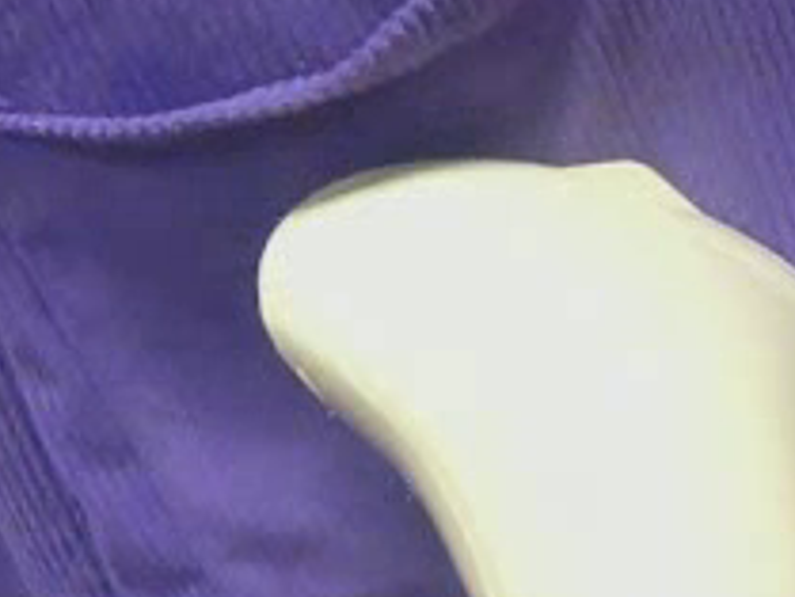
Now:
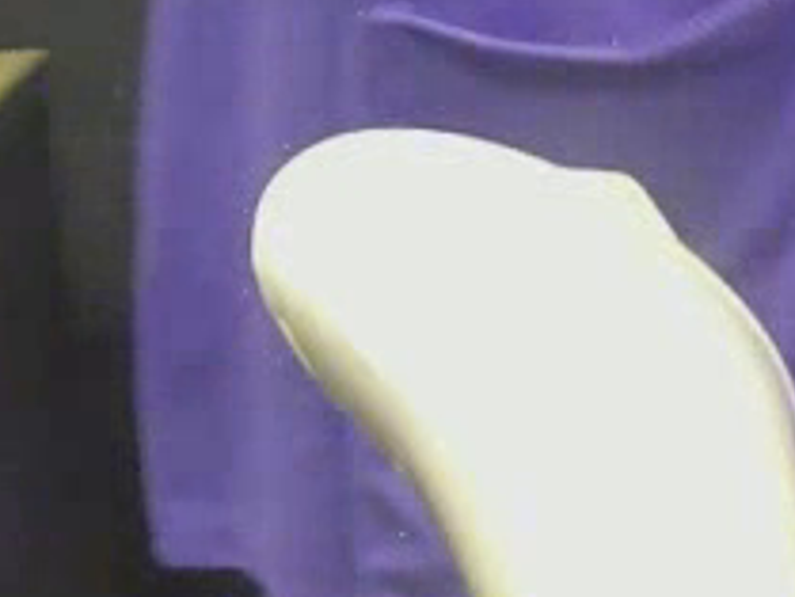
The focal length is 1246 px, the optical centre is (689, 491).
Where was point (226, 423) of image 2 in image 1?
out of view
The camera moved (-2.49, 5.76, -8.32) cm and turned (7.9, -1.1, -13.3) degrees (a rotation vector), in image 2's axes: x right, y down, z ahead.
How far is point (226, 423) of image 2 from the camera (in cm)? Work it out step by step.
Same point in image 1: out of view, so can't triangulate
Depth by eye ≈ 34.5 cm
